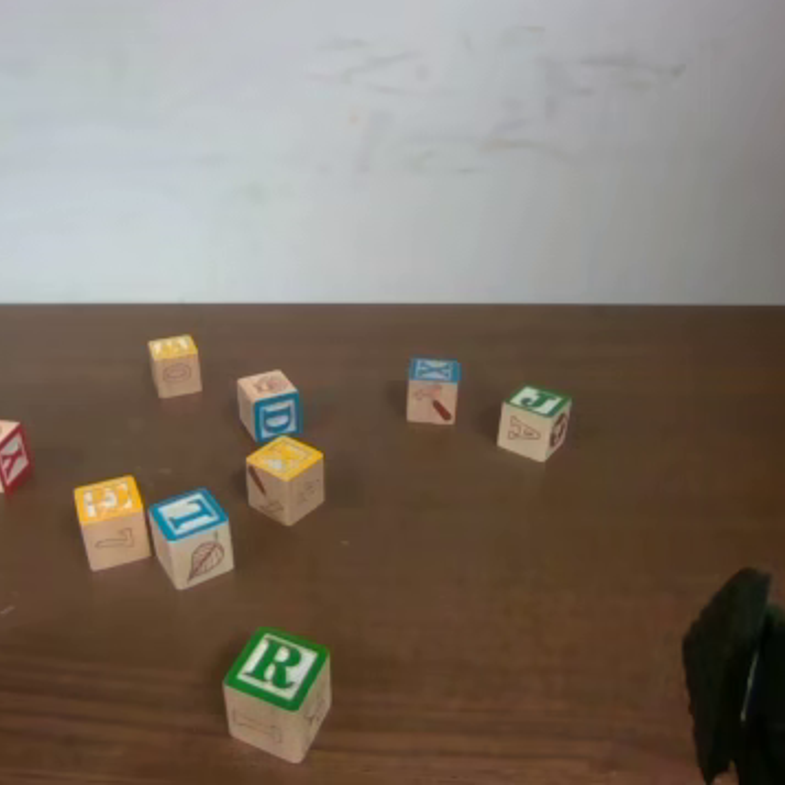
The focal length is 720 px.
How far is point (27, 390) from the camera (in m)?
0.51
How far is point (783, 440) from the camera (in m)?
0.42
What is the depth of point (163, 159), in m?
0.58
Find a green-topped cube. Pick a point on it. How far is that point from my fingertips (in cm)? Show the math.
Where the fingertips would meet: pixel (291, 649), depth ≈ 9.5 cm
Green-topped cube: pixel (278, 687), depth ≈ 25.2 cm
Ahead = object depth - fingertip depth = 25.2 - 9.5 = 15.7 cm
Right of the fingertips ≈ -0.5 cm
Down from the fingertips ≈ 7.1 cm
Distance = √(ahead² + right² + down²) = √(15.7² + (-0.5)² + 7.1²) = 17.2 cm
